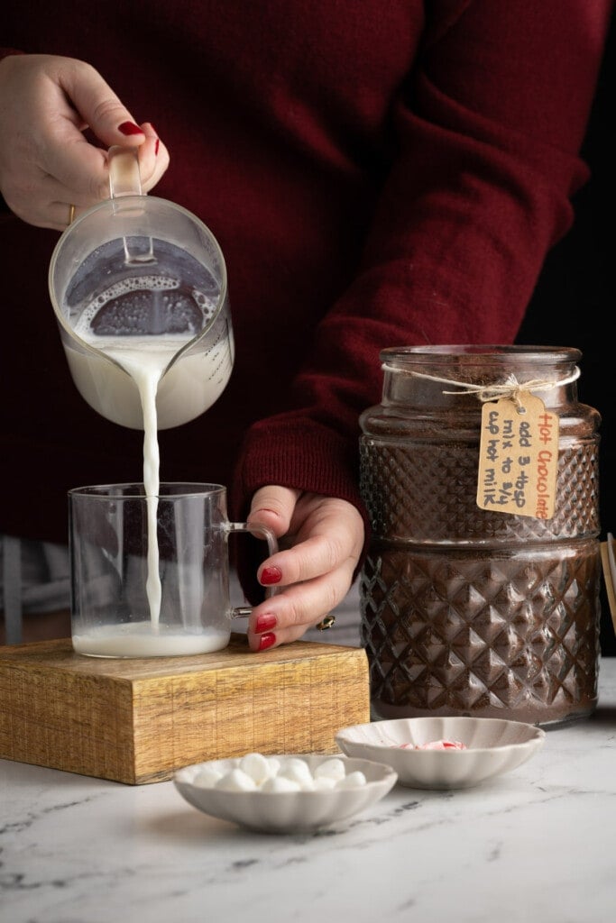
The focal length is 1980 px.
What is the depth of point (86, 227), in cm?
115.9
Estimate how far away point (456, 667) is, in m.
1.122
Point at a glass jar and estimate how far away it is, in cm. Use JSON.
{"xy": [473, 559], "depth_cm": 111.5}
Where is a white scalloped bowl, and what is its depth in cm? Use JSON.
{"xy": [286, 803], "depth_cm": 92.0}
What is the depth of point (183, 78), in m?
1.400
